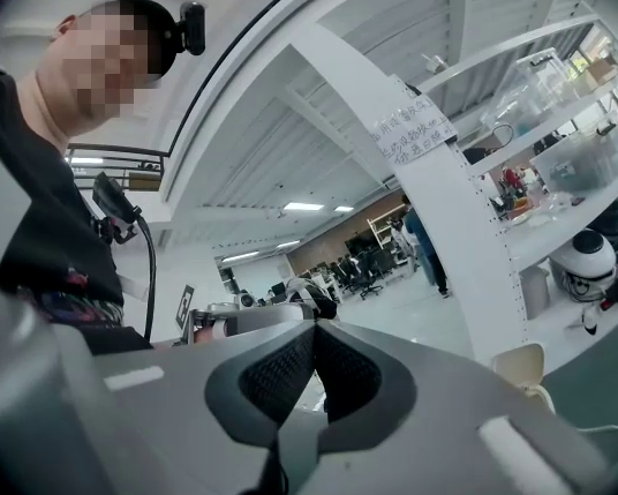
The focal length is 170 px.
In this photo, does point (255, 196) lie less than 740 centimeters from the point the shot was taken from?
yes
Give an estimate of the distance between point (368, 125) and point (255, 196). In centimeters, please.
about 272.3 centimeters
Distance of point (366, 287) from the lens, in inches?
about 184.8 inches
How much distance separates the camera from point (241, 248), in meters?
about 4.452 meters
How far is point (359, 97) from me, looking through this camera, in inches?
about 22.6 inches
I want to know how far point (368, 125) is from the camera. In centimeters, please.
about 58.4 centimeters
